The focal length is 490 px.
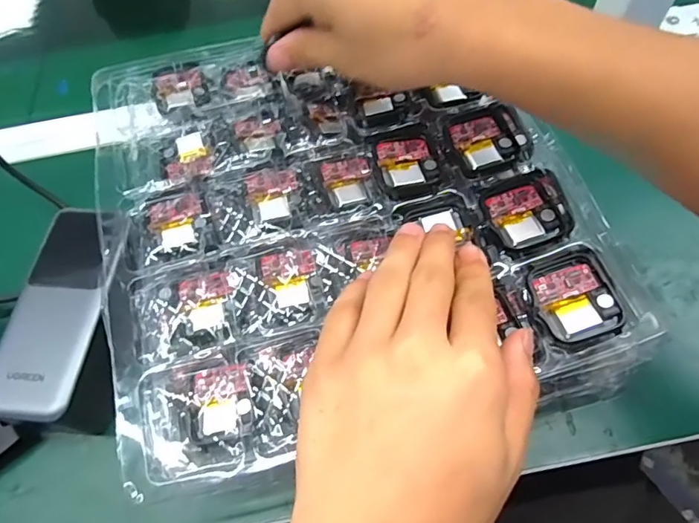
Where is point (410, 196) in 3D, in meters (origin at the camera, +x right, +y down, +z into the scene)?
(0.035, -0.037, 0.278)

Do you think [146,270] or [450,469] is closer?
[450,469]

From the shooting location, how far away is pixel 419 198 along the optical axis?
278mm

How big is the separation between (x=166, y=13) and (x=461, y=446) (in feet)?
3.81

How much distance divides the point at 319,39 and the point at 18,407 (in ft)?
0.85

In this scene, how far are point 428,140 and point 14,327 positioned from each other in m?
0.26

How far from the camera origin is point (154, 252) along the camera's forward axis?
27.9cm

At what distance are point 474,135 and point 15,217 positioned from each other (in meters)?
0.35

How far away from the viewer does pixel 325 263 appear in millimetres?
271

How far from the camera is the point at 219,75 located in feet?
1.17

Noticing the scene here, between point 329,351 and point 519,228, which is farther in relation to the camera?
point 519,228

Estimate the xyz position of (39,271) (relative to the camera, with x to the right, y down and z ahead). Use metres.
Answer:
(-0.188, 0.006, 0.294)

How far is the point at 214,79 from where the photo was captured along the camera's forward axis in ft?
1.17

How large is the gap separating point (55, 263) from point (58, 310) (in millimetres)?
36

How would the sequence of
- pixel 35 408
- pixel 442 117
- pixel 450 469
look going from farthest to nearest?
pixel 442 117
pixel 35 408
pixel 450 469

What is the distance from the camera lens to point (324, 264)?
0.27m

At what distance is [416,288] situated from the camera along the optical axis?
22.2 cm

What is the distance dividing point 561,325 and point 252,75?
0.851ft

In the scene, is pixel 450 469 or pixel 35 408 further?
pixel 35 408

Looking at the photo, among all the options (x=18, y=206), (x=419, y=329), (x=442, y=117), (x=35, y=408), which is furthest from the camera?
(x=18, y=206)

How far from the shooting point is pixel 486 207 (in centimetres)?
27.7

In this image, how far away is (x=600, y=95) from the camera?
0.672 ft

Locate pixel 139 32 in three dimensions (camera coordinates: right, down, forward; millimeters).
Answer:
(-465, -508, 1075)
